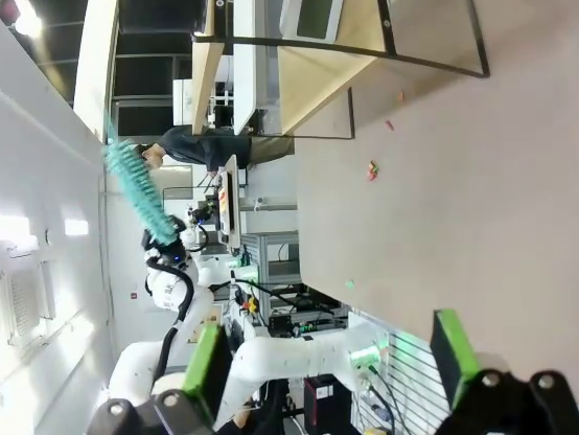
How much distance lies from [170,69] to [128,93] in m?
0.837

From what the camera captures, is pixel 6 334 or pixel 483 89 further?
pixel 6 334

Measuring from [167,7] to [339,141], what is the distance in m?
0.531

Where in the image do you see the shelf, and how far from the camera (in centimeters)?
[311,79], 55.3 centimeters

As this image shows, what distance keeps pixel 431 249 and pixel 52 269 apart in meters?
3.893

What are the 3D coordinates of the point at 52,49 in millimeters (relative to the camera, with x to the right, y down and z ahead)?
(-3561, -2557, 4589)

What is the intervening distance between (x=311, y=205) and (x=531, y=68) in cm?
73.4

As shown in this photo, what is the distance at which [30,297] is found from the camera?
2.707 meters

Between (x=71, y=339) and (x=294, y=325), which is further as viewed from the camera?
(x=71, y=339)

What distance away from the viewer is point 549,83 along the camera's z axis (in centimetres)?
32.2

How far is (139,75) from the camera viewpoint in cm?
577.0

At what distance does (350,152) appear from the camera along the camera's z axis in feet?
2.591

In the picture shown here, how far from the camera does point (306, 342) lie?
3.112 ft

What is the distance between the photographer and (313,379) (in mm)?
2266

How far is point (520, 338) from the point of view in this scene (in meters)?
0.378

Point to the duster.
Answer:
[140,193]

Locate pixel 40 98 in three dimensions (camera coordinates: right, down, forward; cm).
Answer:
(-245.0, -118.1, 307.1)

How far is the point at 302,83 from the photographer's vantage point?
0.589 meters

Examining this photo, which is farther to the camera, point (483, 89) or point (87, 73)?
point (87, 73)
